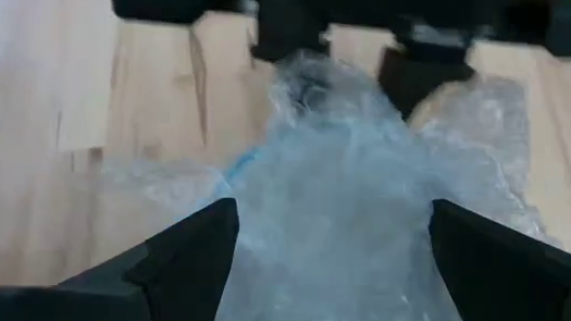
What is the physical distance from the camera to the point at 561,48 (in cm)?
11.9

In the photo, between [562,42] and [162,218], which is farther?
[162,218]

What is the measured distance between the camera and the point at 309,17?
129 millimetres

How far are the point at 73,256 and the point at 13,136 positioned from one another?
0.103 metres

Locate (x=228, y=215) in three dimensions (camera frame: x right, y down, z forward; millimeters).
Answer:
(-15, 15, 99)

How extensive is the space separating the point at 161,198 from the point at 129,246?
0.111 ft

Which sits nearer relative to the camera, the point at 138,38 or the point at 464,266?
the point at 464,266

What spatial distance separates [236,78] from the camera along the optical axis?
253mm

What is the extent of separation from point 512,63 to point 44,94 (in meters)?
0.338

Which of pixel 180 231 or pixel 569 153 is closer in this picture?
pixel 180 231

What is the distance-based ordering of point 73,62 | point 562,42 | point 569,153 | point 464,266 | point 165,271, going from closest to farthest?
point 165,271
point 464,266
point 562,42
point 569,153
point 73,62

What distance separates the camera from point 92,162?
243 mm

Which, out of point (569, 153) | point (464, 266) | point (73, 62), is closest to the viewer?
point (464, 266)

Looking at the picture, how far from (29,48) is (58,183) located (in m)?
0.121

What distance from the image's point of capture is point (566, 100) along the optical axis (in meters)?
0.221

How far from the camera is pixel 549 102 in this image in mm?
221

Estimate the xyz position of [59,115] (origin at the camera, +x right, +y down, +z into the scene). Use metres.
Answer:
(-0.161, -0.032, 0.258)

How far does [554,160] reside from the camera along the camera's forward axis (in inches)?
8.23

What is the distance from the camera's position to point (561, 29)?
4.53 inches

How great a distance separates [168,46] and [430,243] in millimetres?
238

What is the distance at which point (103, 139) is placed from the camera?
9.77 inches

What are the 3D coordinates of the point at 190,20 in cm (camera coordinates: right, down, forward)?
(-3.3, -5.0, 12.5)

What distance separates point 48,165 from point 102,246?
7.2cm
